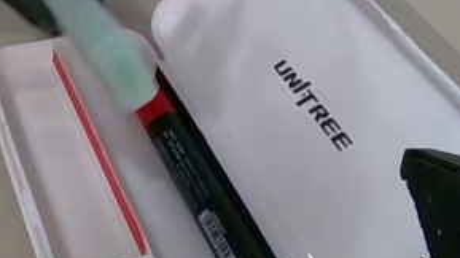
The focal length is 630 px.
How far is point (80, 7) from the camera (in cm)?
23.7
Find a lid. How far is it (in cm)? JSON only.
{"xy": [307, 93], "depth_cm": 26.8}
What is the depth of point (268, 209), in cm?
26.5
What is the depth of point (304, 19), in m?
0.277
